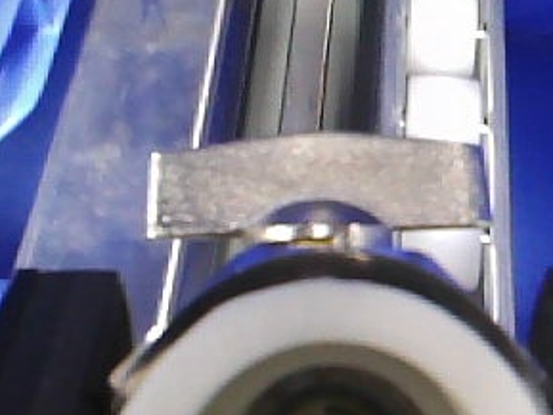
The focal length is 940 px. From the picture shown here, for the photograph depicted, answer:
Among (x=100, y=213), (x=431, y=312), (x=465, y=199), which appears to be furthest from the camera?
(x=100, y=213)

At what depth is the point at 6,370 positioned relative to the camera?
0.303 feet

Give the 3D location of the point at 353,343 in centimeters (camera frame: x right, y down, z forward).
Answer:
(0.7, 1.3, 9.3)

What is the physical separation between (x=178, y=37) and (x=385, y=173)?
172 millimetres

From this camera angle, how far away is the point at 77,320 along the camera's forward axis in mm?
100

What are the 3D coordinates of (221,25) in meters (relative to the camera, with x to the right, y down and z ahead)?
(-0.016, -0.053, 0.270)

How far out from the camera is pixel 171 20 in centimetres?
27.0

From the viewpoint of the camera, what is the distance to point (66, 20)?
0.290 metres

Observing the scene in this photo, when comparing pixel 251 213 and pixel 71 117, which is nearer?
pixel 251 213

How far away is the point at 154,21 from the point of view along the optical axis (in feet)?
0.884

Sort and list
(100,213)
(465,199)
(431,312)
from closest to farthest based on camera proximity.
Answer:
(431,312) → (465,199) → (100,213)

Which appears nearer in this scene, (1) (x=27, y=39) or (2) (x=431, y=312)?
(2) (x=431, y=312)

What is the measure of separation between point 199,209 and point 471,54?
21.0 cm

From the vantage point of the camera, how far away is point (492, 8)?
29.9 cm

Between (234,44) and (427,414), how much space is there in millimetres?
199

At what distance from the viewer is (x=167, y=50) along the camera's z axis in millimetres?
266

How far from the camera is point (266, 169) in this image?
0.102 m

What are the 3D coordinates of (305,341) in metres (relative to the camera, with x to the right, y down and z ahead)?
(0.003, 0.013, 0.093)

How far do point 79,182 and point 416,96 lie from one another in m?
0.106

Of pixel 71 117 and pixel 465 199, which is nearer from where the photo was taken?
pixel 465 199

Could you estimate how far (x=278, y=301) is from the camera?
0.302 feet
